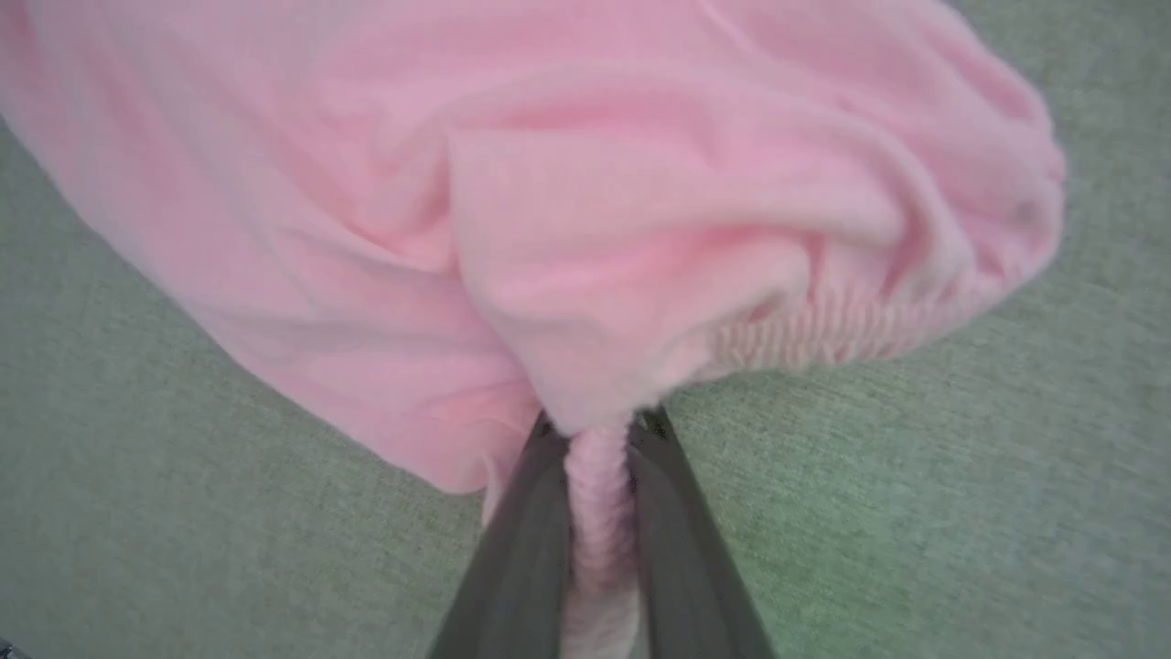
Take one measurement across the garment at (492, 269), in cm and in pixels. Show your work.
Actual span ≈ 20.3 cm
Edges: (139, 269), (1040, 269)
Apparent span = 1040 - 139 = 901 px
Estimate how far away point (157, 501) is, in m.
0.12
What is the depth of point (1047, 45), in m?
0.09
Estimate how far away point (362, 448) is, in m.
0.11
